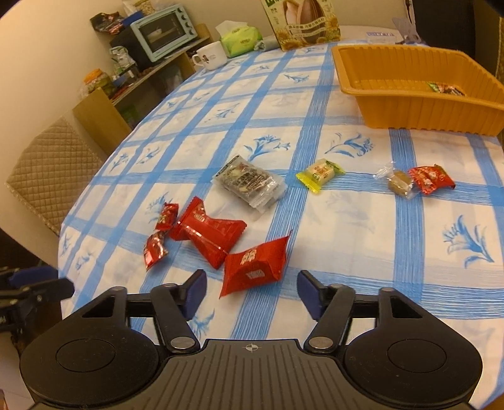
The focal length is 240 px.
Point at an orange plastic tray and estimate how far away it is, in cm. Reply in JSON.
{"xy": [387, 79], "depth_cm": 31.8}
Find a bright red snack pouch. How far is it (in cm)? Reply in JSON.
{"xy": [260, 265], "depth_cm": 17.6}
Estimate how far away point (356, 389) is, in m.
0.04
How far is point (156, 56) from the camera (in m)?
1.04
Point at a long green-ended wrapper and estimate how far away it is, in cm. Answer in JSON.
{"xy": [319, 172], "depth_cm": 23.2}
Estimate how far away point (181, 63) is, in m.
1.16
